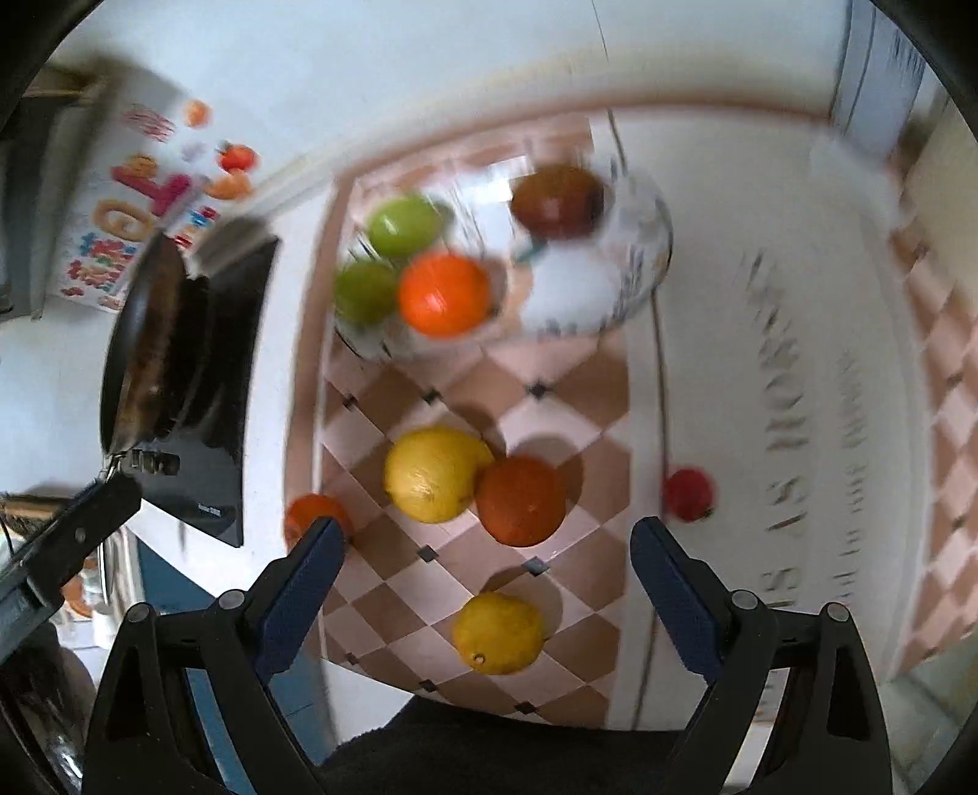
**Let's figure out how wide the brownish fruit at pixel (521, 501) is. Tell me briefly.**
Just about 50 mm.

